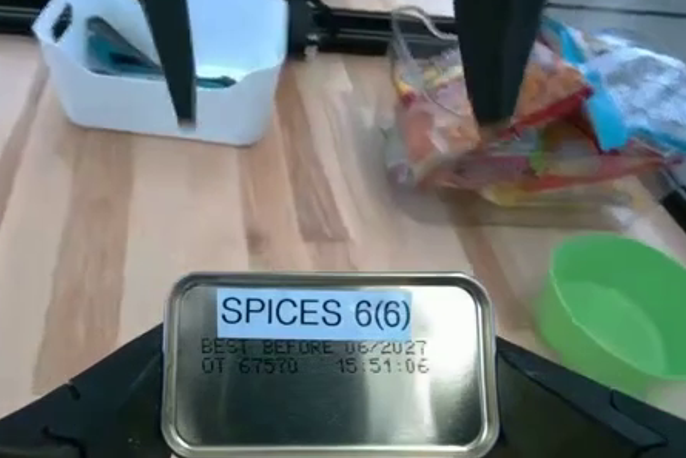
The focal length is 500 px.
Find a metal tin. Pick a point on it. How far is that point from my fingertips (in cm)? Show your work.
Where the fingertips would meet: at (324, 347), depth ≈ 10.9 cm
Metal tin: at (284, 390), depth ≈ 8.7 cm
Ahead = object depth - fingertip depth = 8.7 - 10.9 = -2.2 cm
Right of the fingertips ≈ -0.9 cm
Down from the fingertips ≈ 0.4 cm
Straight-line distance = √(ahead² + right² + down²) = √((-2.2)² + (-0.9)² + 0.4²) = 2.4 cm
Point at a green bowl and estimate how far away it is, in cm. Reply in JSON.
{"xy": [634, 324], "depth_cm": 37.0}
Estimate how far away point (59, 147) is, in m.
0.420
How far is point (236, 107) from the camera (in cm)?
41.3
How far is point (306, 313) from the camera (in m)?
0.090
